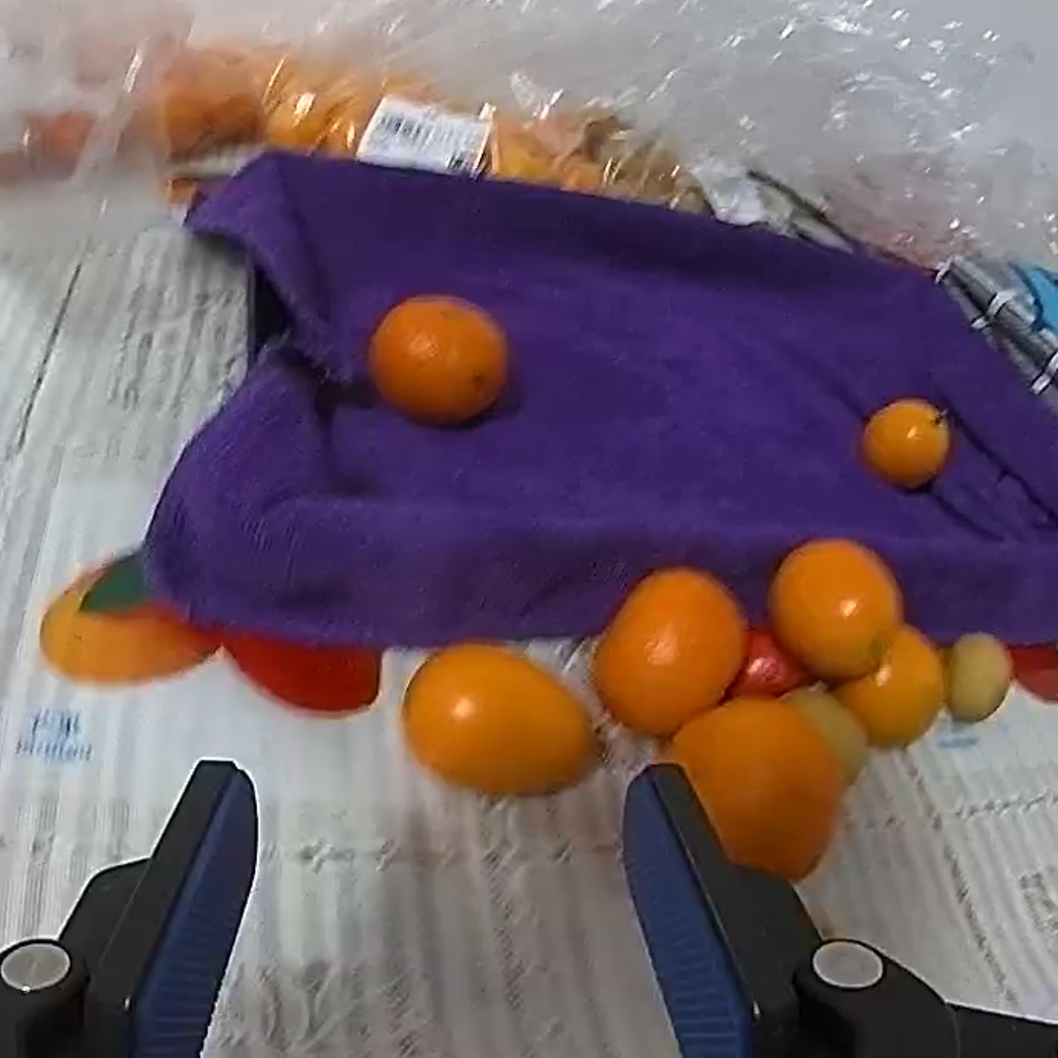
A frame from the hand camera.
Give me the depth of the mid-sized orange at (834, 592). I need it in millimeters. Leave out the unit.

213

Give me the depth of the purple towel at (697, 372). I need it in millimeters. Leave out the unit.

350

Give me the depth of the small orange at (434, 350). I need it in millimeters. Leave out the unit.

271

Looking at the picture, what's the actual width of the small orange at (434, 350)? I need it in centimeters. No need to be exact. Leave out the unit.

4

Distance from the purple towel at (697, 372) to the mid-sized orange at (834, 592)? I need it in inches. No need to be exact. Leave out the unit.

6

